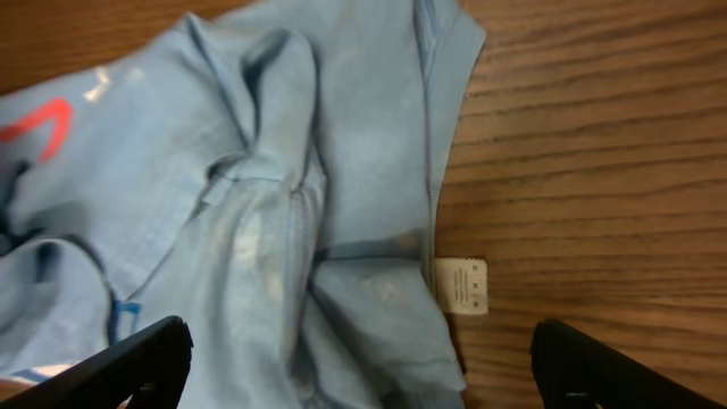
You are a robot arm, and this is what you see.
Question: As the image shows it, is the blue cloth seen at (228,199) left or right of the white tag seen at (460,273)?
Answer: left

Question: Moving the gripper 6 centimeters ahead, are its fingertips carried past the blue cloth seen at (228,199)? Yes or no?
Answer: no

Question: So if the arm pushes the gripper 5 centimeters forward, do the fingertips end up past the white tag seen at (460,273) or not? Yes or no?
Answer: no

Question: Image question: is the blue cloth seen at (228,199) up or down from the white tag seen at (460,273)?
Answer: up

